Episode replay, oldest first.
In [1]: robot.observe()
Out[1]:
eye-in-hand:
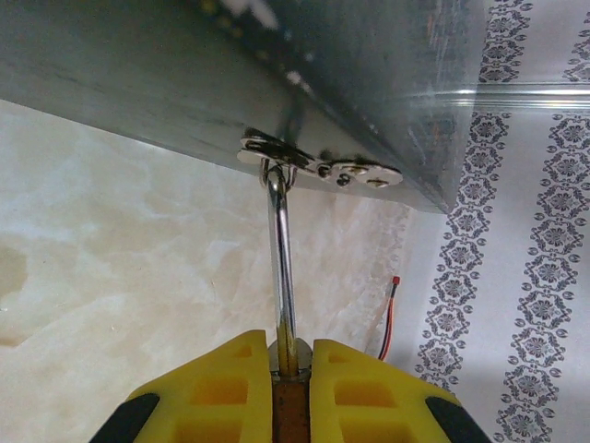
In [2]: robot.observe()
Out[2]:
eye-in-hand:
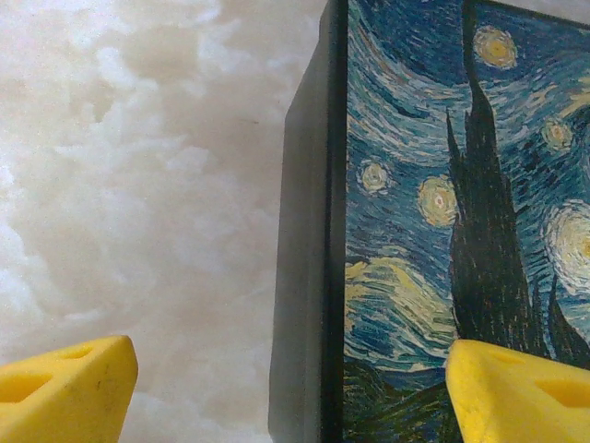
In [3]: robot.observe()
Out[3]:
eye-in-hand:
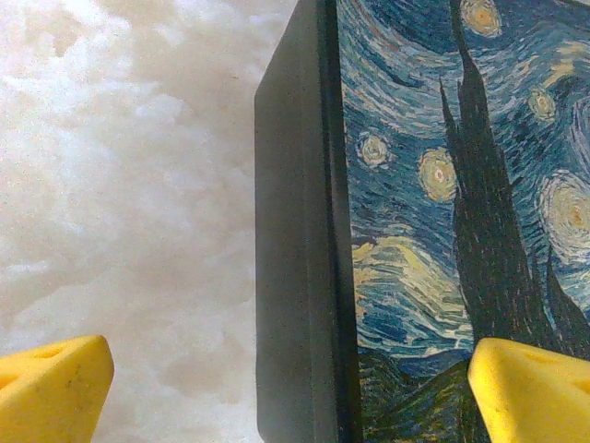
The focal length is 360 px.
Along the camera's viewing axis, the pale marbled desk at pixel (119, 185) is 15.5 cm out.
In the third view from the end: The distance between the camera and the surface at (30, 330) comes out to 9.7 cm.
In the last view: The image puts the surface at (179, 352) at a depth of 15.0 cm.
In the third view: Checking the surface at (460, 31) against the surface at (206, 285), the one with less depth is the surface at (460, 31).
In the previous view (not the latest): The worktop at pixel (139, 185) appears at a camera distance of 17.4 cm.
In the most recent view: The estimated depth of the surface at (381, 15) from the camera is 10.6 cm.
